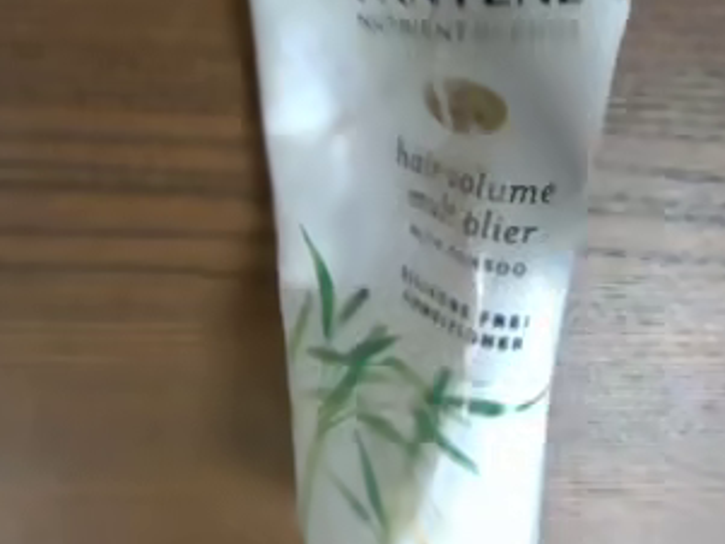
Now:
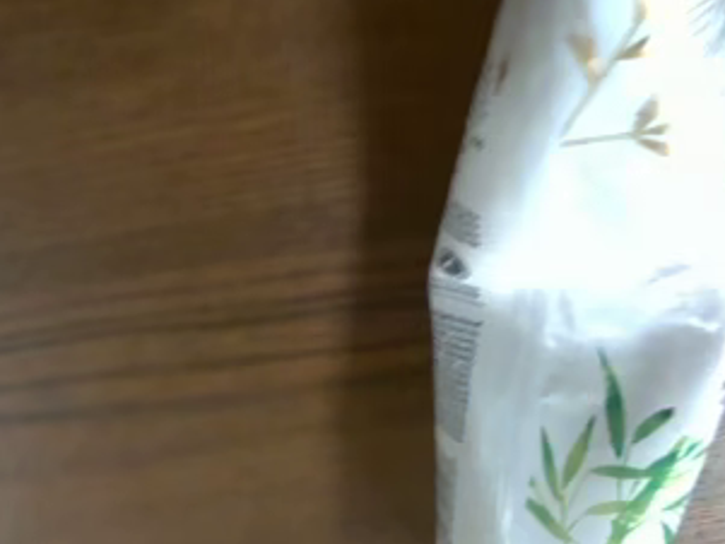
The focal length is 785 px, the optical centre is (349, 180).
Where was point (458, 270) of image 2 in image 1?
moved
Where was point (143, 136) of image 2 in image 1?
out of view
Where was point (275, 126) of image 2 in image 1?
out of view
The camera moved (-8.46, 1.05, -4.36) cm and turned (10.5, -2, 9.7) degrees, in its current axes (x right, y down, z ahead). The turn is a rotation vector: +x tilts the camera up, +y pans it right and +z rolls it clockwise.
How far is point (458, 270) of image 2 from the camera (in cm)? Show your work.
Match in image 1: it moved, so can't triangulate
Estimated depth ≈ 16.0 cm
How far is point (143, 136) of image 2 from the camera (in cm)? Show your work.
Match in image 1: out of view, so can't triangulate
Estimated depth ≈ 17.7 cm
